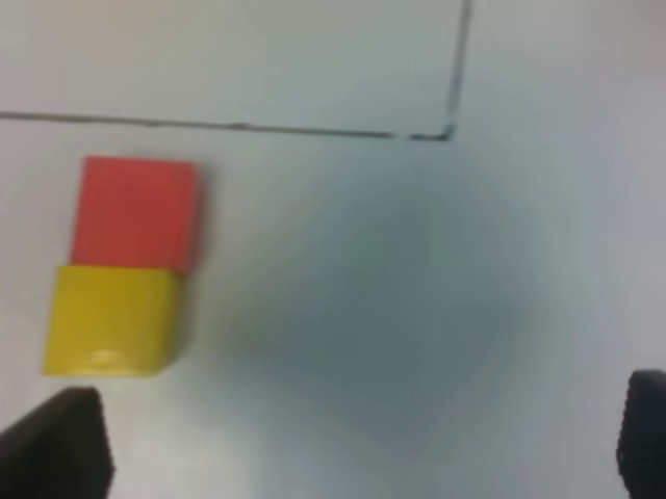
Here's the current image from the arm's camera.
<question>How much do the fingers need to go left or right to get in line with the yellow cube (inches)? Tell me briefly.</question>
<answer>Best guess: 3.1 inches left.</answer>
<question>Work out how far the gripper fingertips are from the red block. (in inches) Tell me briefly.</question>
<answer>I'd put it at 6.3 inches.</answer>
<question>What is the remaining forward travel for the fingers to reach the yellow cube (inches)? Tell me briefly.</question>
<answer>It's 4.3 inches.</answer>
